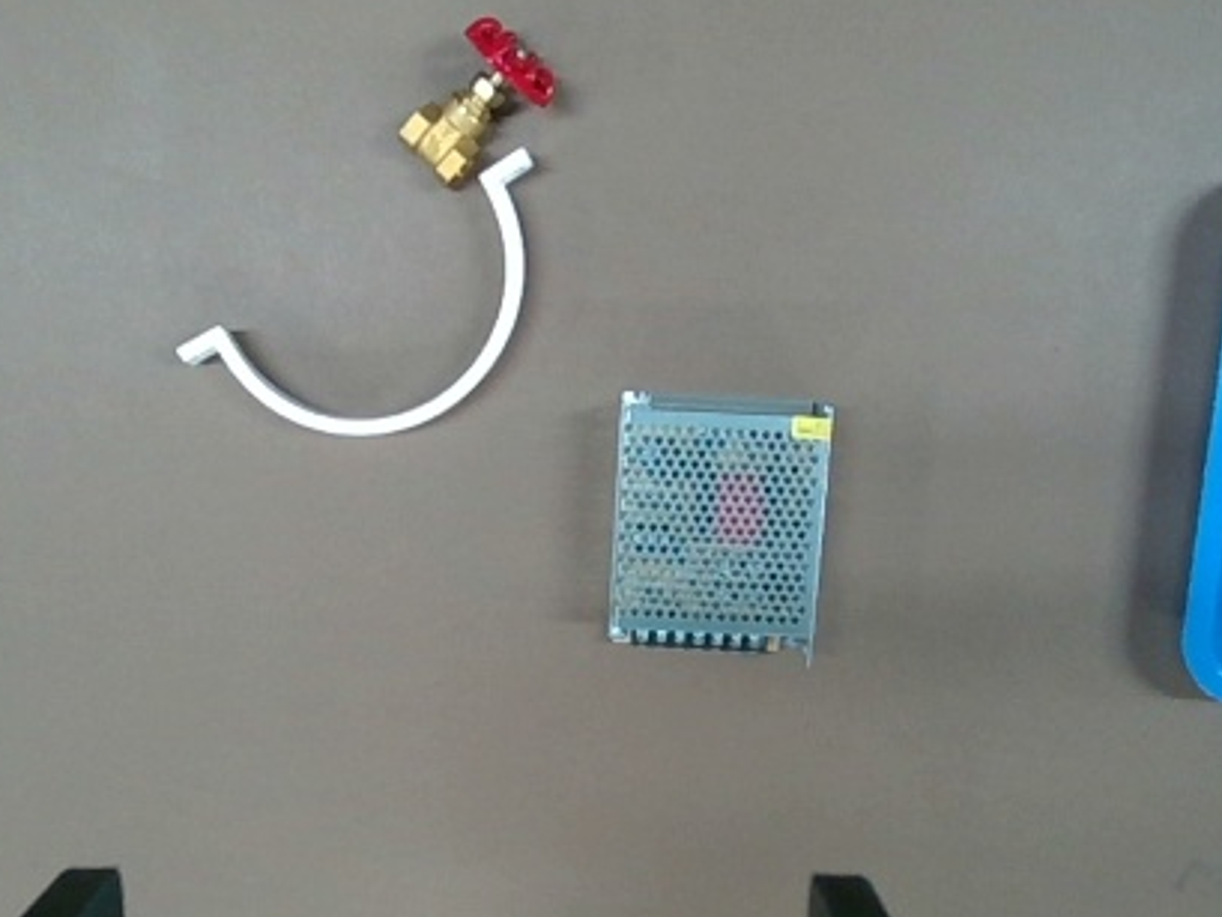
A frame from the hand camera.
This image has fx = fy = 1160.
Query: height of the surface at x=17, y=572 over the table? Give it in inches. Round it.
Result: 0 in.
